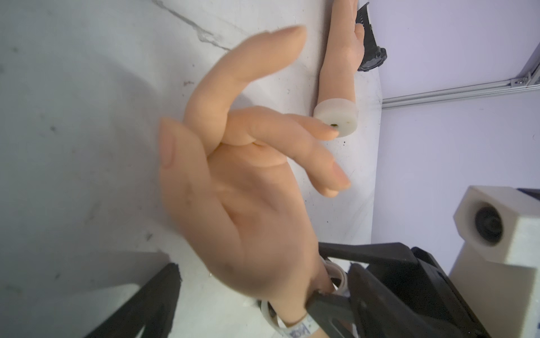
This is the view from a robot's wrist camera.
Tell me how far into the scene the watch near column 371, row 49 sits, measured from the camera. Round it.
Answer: Maybe 35 centimetres.
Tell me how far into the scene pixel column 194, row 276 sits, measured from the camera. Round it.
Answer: Maybe 11 centimetres.
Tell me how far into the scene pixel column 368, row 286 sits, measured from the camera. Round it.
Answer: Maybe 8 centimetres.
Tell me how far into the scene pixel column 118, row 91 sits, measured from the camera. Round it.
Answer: Maybe 8 centimetres.
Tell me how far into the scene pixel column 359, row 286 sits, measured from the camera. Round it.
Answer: Maybe 9 centimetres.
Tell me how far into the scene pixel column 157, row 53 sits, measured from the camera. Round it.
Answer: Maybe 9 centimetres.
